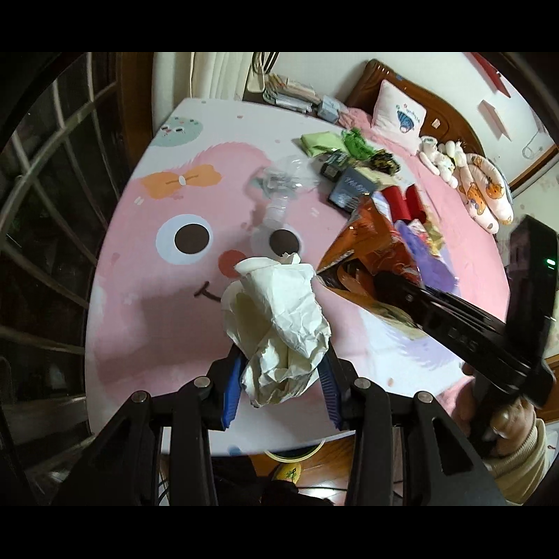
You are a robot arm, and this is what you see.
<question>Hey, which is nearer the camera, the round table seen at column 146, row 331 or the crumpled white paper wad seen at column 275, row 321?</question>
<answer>crumpled white paper wad</answer>
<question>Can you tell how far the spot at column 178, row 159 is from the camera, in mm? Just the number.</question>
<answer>261</answer>
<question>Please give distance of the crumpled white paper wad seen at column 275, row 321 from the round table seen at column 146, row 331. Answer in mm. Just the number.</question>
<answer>164</answer>
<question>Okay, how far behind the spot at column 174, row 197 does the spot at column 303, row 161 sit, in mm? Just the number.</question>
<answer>96</answer>
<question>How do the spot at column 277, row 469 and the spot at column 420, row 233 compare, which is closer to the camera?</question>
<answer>spot at column 420, row 233</answer>
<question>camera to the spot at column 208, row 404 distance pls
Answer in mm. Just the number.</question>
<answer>69</answer>
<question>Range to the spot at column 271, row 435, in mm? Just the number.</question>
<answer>185</answer>
